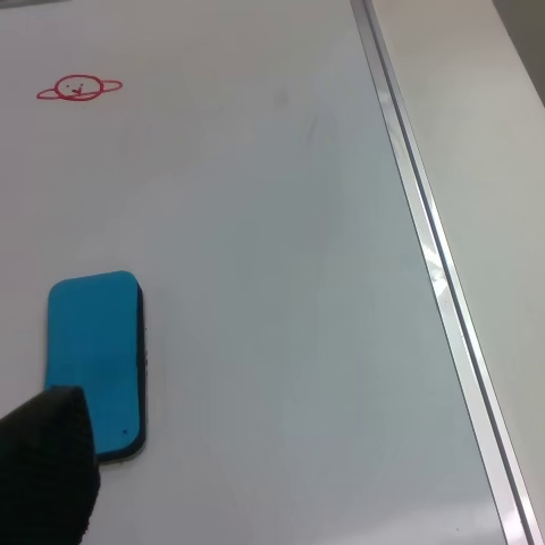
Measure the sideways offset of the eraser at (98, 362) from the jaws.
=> It's 0.156m to the left.
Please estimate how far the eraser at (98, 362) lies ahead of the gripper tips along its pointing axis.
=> Close to 0.251m.
